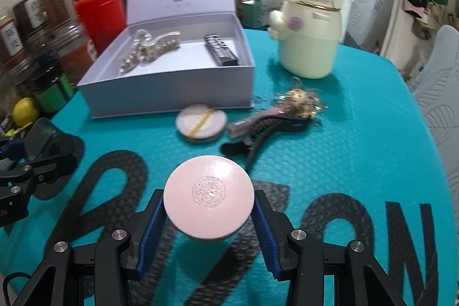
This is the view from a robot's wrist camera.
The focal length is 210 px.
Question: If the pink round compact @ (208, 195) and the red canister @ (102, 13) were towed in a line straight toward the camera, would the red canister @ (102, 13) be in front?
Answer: No

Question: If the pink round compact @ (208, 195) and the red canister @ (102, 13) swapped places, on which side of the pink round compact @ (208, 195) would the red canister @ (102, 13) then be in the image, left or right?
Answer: Right

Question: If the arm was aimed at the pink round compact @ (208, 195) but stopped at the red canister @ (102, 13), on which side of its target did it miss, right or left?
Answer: Left

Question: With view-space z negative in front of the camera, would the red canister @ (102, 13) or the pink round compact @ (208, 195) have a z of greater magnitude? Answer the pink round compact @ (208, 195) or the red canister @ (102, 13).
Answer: The red canister

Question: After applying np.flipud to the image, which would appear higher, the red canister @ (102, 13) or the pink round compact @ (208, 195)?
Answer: The pink round compact

